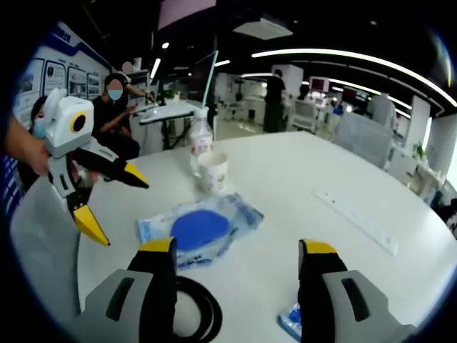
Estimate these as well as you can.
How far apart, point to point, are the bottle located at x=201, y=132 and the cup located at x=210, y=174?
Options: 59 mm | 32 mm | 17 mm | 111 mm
111 mm
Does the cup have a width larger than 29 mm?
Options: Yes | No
Yes
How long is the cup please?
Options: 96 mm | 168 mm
96 mm
